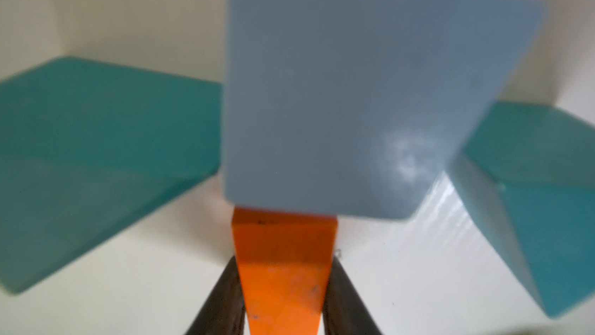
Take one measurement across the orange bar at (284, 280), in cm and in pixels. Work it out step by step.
True size ≈ 2.8 cm
Edge pixels: (240, 276), (326, 285)
Apparent size = sqrt((326 - 240)^2 + (285 - 276)^2) = 86 px
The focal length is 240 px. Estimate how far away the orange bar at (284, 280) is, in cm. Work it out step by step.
Depth = focal length * true size / apparent size = 240 * 2.8 / 86 = 7.8 cm
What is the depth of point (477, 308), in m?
0.120
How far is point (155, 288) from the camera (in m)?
0.107
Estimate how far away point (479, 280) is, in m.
0.105
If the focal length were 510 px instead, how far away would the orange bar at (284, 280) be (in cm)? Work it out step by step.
Depth = focal length * true size / apparent size = 510 * 2.8 / 86 = 16.6 cm
